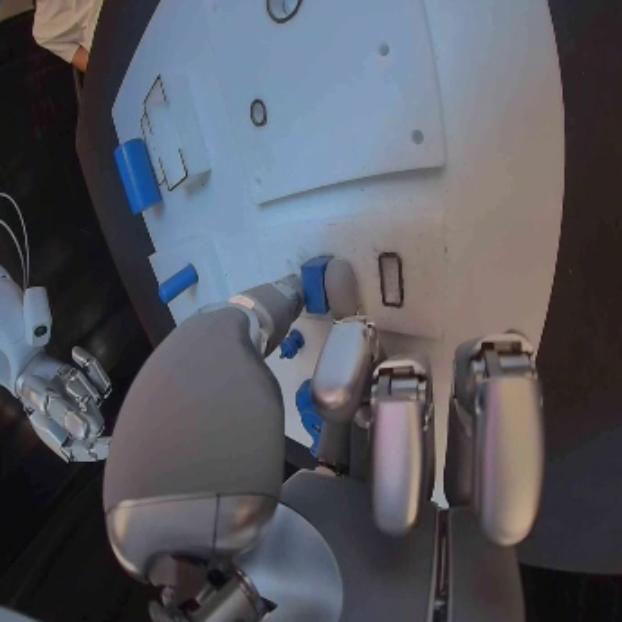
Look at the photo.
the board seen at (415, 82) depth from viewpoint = 7.6 centimetres
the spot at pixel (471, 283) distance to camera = 10.3 centimetres
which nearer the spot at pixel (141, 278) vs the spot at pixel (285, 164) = The spot at pixel (285, 164)
